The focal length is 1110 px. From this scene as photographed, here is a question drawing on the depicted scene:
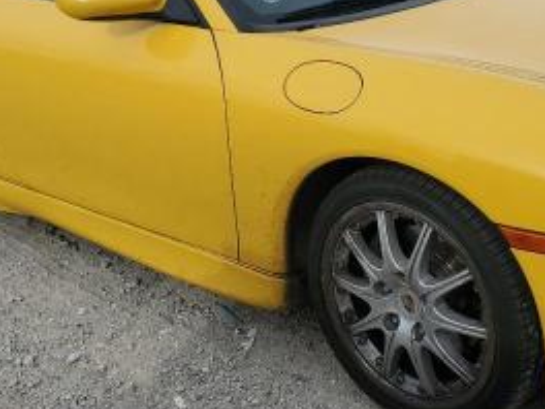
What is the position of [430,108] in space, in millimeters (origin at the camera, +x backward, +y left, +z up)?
(-2434, -349, 212)

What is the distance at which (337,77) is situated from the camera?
2.62 metres

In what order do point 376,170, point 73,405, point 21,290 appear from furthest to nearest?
point 21,290 > point 73,405 > point 376,170

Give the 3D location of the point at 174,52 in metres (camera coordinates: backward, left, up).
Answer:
(-2.94, 0.26, 0.40)

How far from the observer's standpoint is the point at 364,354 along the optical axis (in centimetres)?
280

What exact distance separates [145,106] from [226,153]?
31 centimetres

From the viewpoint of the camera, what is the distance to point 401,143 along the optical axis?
2.43 metres

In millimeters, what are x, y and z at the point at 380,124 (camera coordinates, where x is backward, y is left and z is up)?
(-2463, -241, 177)

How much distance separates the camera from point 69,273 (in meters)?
3.77

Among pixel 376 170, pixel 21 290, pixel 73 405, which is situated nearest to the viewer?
pixel 376 170

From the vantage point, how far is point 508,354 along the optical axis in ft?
7.88

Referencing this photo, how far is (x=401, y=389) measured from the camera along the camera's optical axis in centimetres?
273

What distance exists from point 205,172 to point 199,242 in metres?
0.23

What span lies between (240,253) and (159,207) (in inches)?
11.8

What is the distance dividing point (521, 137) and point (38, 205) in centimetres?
180

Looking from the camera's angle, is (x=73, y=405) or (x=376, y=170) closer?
(x=376, y=170)

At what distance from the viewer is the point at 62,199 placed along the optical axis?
11.4 ft

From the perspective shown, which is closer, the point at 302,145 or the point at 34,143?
the point at 302,145

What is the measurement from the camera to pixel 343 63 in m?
2.64

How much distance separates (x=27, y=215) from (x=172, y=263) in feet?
3.22

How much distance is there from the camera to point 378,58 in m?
2.61

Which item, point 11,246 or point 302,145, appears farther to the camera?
point 11,246

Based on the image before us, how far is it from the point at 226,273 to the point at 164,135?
405 millimetres
